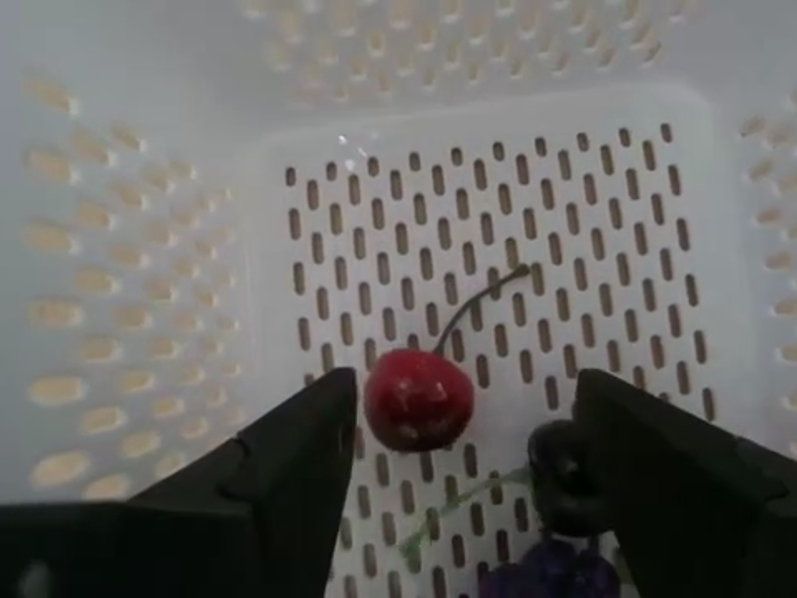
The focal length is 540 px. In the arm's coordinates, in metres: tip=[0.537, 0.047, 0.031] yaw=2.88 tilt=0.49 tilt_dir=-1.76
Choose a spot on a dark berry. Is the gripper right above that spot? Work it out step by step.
Dark berry: pixel (560, 470)
Where the gripper would land: (467, 394)
Offset right in the picture ~ 0.019 m
Offset up in the picture ~ -0.016 m
Picture right, in the arm's axes = (cos(yaw), sin(yaw)) = (cos(2.88), sin(2.88)) = (-0.966, 0.259)
Picture up, in the arm's axes = (-sin(yaw), cos(yaw)) = (-0.259, -0.966)
Move = offset right * picture right + offset up * picture up = 0.019 * (-0.966, 0.259) + (-0.016) * (-0.259, -0.966) = (-0.014, 0.020) m
Goal = tip + move = (0.537, 0.047) + (-0.014, 0.020) = (0.523, 0.067) m
Distance to move = sqrt((-0.014)**2 + 0.020**2) = 0.024 m
Lined up (within 0.02 m)? 0.024 >= 0.02, so no
